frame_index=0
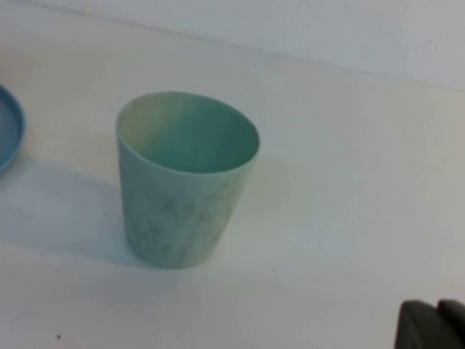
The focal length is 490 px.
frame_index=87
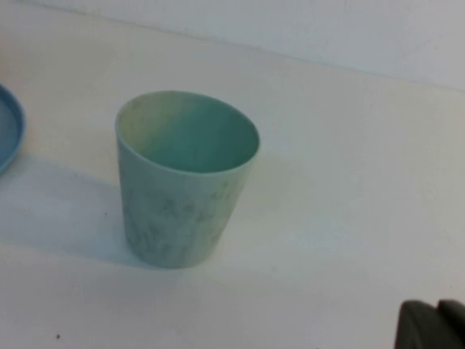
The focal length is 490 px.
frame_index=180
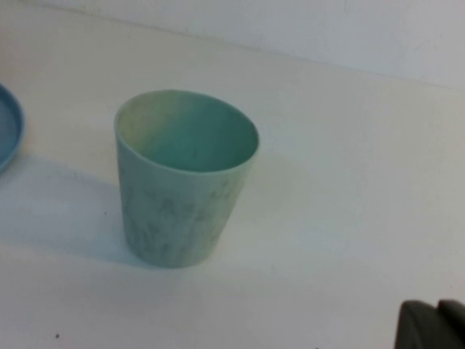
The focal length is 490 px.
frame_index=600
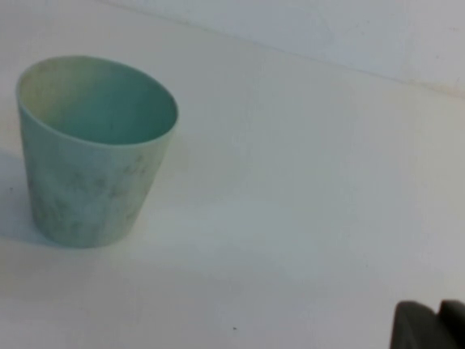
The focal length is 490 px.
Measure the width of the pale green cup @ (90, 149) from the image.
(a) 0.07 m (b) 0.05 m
a
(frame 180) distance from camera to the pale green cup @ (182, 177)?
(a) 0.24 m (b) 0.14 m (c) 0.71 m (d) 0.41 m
a
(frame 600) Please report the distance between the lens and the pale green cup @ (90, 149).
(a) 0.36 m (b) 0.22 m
b
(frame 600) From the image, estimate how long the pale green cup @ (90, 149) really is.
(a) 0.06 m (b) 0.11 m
b
